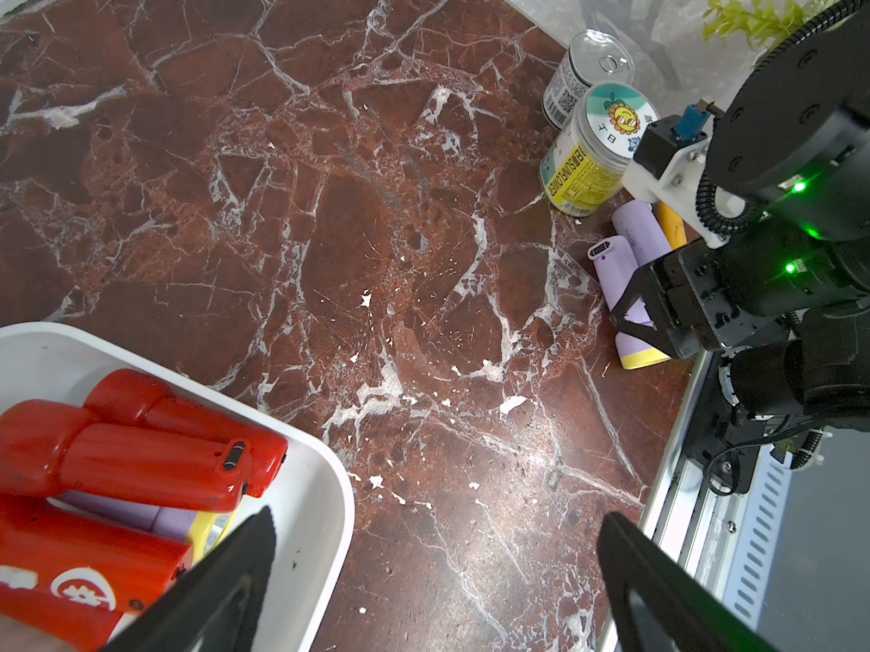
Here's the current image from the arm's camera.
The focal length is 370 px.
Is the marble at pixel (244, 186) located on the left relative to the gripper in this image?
Yes.
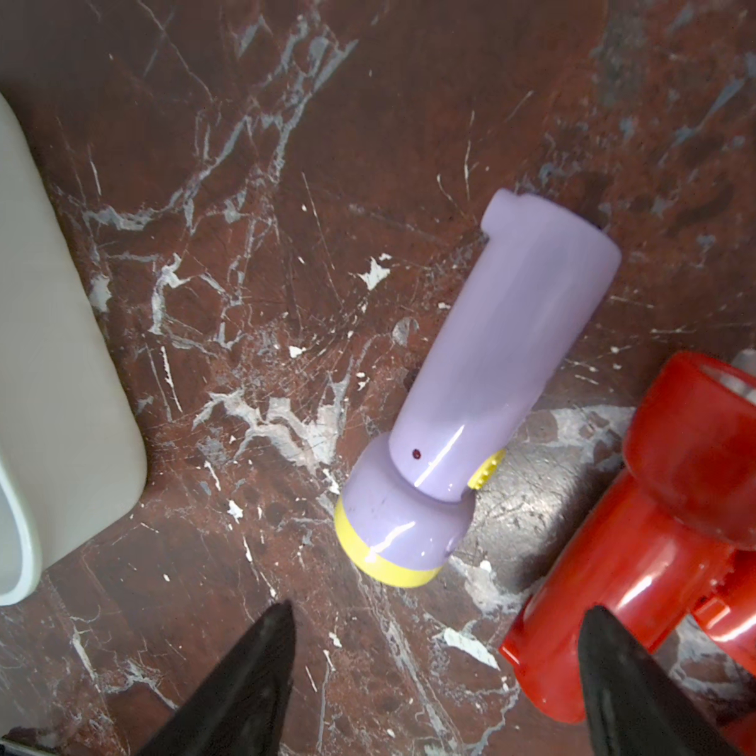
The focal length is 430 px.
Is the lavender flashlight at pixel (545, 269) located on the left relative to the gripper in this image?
No.
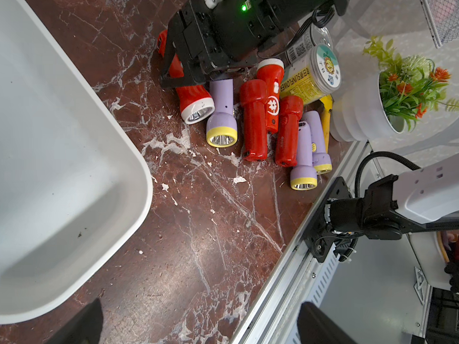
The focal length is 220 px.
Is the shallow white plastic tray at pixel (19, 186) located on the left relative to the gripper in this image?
Yes.
